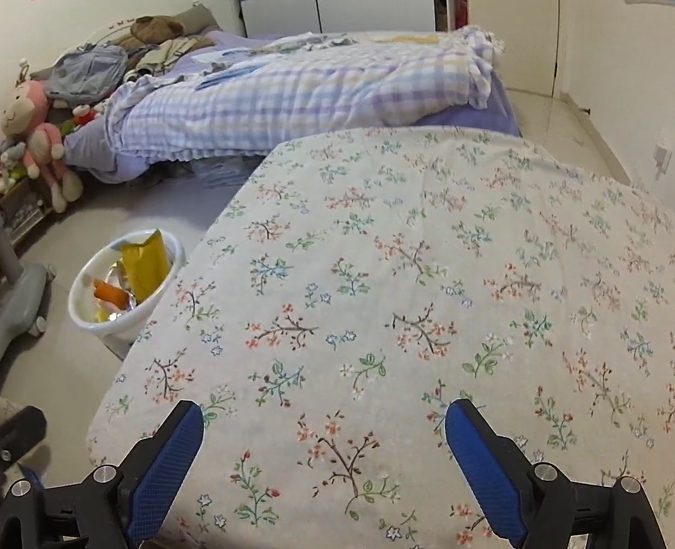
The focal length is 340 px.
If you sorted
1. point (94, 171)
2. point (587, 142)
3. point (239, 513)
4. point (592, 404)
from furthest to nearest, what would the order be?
point (587, 142), point (94, 171), point (592, 404), point (239, 513)

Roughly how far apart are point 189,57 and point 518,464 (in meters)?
1.748

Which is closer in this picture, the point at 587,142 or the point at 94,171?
the point at 94,171

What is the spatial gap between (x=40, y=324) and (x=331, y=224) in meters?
0.988

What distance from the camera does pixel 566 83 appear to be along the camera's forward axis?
1.979m

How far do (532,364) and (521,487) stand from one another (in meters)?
0.199

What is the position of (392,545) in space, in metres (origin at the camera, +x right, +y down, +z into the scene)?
(0.034, 0.156, 0.148)

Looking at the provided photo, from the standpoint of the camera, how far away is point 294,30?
2.189 m

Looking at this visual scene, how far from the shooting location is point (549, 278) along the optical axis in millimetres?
287

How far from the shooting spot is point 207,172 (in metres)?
1.126

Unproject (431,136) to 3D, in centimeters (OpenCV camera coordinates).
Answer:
(15.0, -22.2, 49.3)

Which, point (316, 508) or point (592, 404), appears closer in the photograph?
point (316, 508)

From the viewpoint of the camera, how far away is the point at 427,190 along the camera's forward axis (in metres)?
0.407

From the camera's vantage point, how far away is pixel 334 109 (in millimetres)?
605

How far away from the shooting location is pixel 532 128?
154.5cm

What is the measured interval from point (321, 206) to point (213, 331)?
7.94 inches

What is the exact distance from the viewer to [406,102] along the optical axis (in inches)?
20.60
